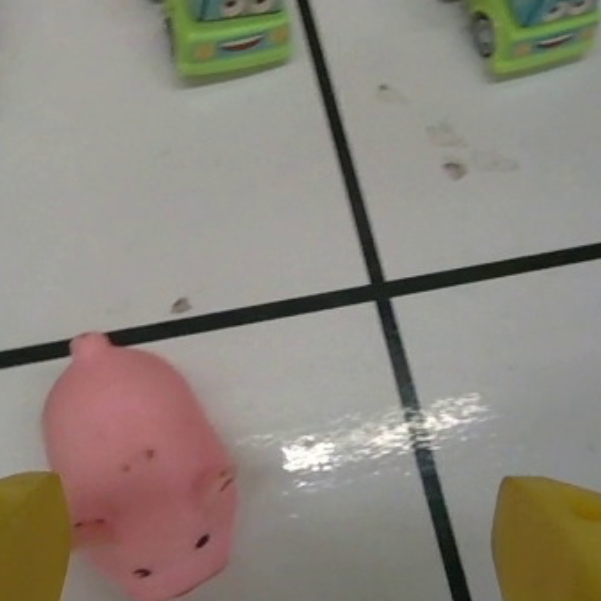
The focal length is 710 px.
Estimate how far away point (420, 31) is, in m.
0.188
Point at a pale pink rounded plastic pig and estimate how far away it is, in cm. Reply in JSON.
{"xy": [141, 461], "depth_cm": 12.2}
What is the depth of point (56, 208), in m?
0.164
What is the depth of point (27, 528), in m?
0.081
